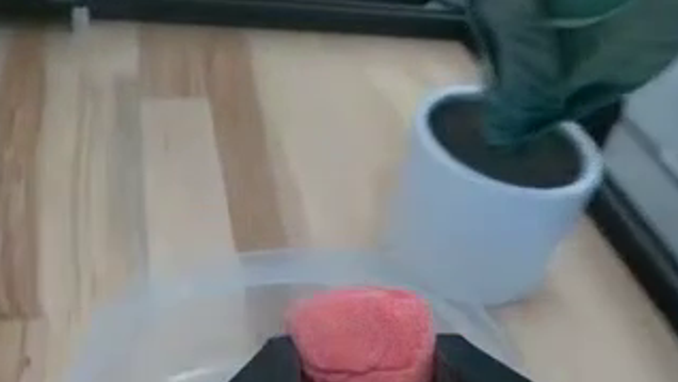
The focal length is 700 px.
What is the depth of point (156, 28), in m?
0.52
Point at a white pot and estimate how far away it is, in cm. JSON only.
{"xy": [478, 229], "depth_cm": 32.6}
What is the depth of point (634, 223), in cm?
40.8
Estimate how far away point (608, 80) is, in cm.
28.3
